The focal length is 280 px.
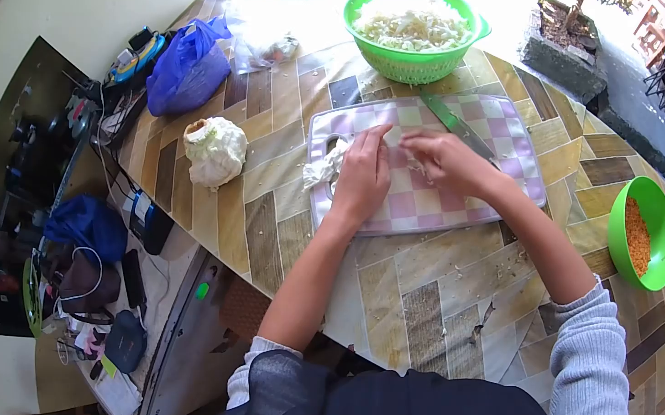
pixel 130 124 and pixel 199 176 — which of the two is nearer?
pixel 199 176

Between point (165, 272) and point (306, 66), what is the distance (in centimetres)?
62.2

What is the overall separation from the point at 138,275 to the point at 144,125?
421 mm

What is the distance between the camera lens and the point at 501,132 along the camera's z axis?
0.379 meters

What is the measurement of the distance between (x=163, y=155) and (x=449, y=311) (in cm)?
60.2

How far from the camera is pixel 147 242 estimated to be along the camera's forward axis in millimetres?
622

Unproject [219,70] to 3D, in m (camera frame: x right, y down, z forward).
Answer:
(-0.240, -0.289, 0.507)

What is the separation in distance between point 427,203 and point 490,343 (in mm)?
221

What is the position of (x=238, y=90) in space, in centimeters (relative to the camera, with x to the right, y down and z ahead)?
(-19.5, -24.1, 51.9)

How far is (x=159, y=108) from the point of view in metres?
0.468

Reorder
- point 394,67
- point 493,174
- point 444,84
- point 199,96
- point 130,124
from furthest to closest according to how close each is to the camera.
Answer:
point 130,124
point 199,96
point 444,84
point 394,67
point 493,174

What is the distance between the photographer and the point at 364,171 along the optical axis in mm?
344

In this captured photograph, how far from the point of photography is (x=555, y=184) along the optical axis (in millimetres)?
354

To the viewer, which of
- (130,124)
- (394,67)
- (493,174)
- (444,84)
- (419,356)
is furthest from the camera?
(130,124)

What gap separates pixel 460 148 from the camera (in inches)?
12.24

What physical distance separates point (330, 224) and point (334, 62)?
13.43 inches

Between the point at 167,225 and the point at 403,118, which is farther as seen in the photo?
the point at 167,225

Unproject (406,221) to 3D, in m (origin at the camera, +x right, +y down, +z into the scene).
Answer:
(0.101, 0.019, 0.374)

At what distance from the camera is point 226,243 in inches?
16.77

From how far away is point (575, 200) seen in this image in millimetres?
340

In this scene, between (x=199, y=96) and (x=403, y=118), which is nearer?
(x=403, y=118)

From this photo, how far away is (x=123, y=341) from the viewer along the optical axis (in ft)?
1.922

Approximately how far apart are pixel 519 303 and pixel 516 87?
0.391 m
